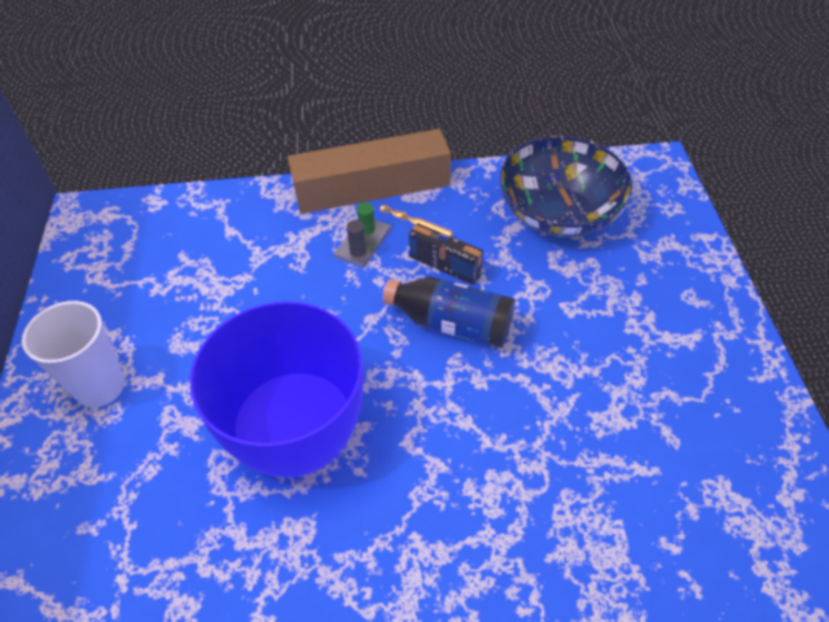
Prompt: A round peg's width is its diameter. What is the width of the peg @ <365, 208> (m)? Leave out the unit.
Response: 0.022

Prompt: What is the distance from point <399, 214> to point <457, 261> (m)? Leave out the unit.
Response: 0.131

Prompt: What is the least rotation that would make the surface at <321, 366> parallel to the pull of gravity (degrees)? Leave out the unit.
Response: 18

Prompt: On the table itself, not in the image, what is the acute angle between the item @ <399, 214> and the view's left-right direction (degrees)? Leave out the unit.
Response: 31

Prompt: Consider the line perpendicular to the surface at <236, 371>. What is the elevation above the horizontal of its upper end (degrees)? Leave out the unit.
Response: 13

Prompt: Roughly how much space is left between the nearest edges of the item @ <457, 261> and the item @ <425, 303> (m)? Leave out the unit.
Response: 0.034

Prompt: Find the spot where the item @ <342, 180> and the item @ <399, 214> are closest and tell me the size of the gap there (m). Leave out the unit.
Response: 0.017

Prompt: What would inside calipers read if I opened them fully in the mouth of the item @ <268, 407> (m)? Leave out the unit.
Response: 0.158

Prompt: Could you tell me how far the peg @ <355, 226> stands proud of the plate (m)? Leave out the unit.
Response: 0.044

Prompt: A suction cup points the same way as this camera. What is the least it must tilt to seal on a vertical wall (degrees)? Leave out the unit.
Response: 52

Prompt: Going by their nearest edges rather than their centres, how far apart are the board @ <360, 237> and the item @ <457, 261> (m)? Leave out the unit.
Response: 0.044

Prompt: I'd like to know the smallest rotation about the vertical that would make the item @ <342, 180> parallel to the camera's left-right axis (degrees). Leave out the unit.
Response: 14

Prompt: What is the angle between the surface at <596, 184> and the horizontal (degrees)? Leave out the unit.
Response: 42

